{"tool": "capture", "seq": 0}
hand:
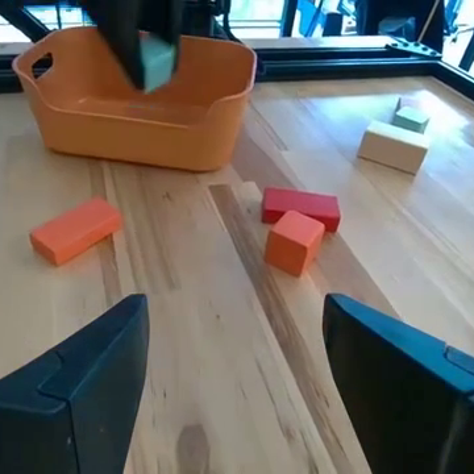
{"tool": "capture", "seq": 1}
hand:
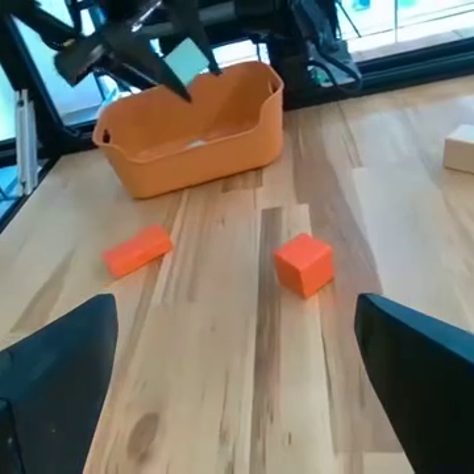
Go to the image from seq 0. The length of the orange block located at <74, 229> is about 65 millimetres.
